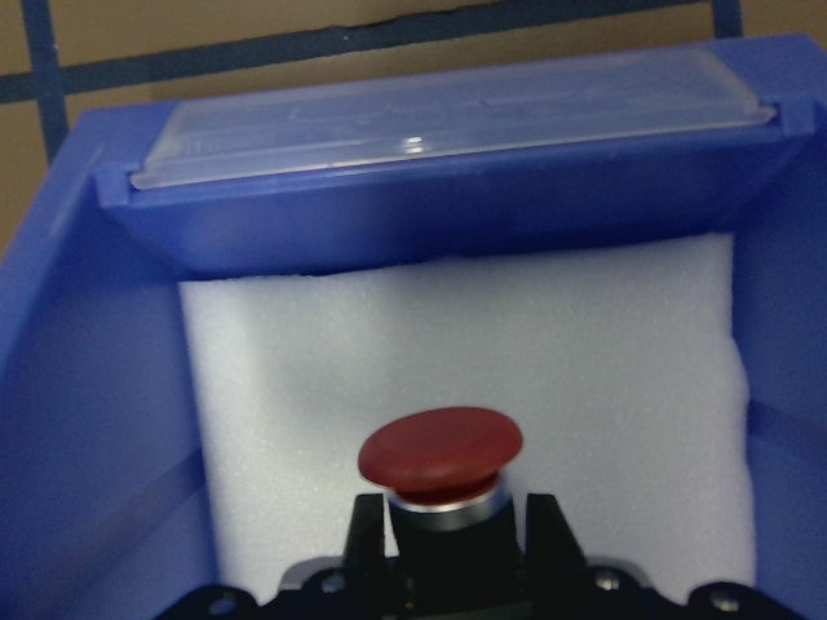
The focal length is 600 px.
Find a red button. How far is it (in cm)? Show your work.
Pixel: (437, 455)
Opposite edges: (359, 455), (514, 455)
Size in the image = 514 − 359 = 155 px
Physical size ≈ 3.7 cm
Depth = focal length × physical size / size in the image = 600 × 3.7 / 155 = 14.3 cm
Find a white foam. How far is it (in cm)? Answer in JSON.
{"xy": [604, 348], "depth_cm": 19.5}
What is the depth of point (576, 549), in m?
0.12
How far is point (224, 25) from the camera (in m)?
0.20
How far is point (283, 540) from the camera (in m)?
0.20
